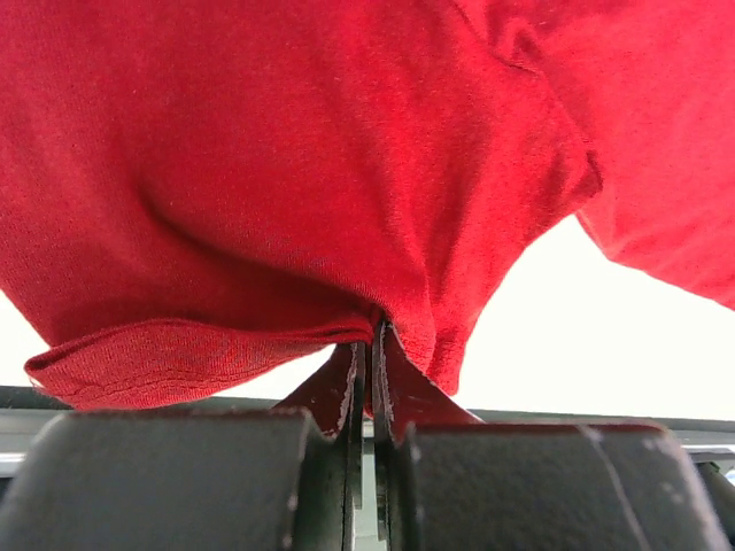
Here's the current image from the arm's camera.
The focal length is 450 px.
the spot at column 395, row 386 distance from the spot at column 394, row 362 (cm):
1.5
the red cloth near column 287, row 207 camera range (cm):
12.8
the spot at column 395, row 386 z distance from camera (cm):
9.1
